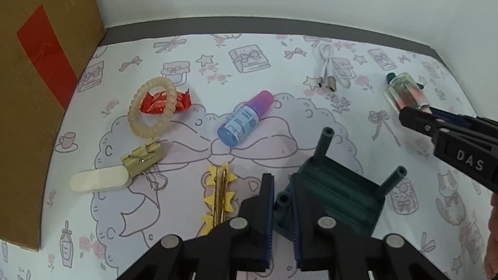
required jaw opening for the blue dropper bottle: 2.2 cm
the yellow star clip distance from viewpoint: 14.3 cm
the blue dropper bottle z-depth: 16.8 cm
